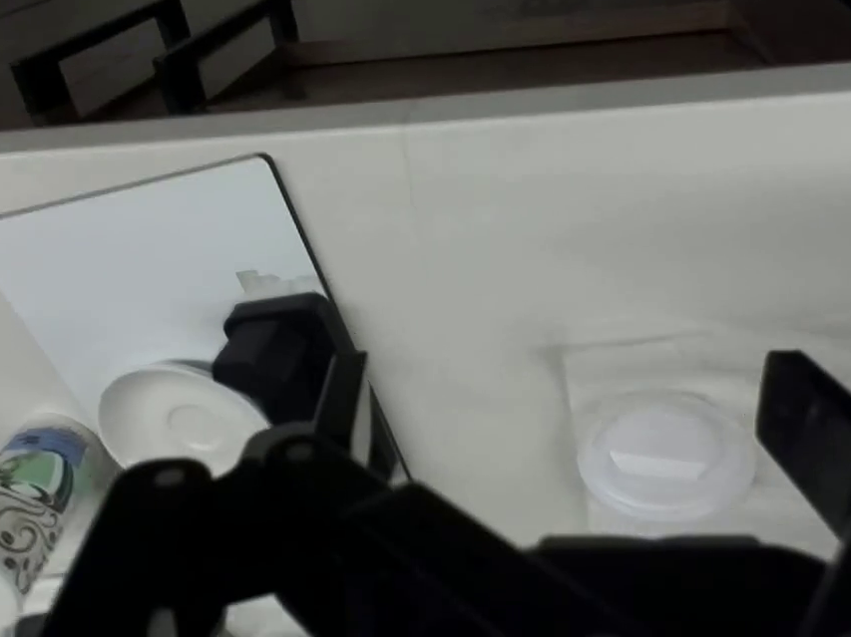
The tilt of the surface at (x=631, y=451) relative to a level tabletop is 5 degrees.
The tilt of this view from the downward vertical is 38 degrees.
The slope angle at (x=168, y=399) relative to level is 4 degrees.
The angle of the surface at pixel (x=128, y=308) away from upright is 89 degrees.
